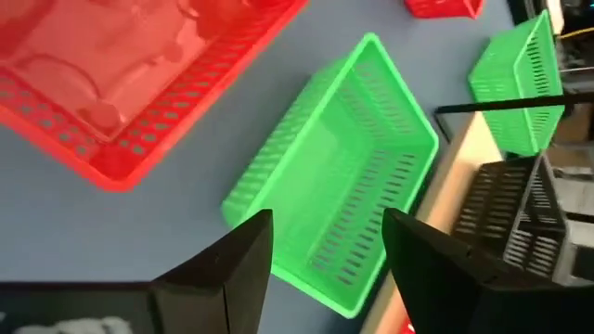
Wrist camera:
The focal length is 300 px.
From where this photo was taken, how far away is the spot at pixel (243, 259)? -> 6.8 cm.
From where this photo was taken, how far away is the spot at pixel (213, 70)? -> 15.9 cm.
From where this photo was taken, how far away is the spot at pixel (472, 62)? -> 38.3 cm.
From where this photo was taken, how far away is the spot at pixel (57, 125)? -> 13.6 cm.
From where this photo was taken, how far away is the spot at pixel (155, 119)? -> 15.2 cm.
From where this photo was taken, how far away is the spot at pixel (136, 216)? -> 16.6 cm.
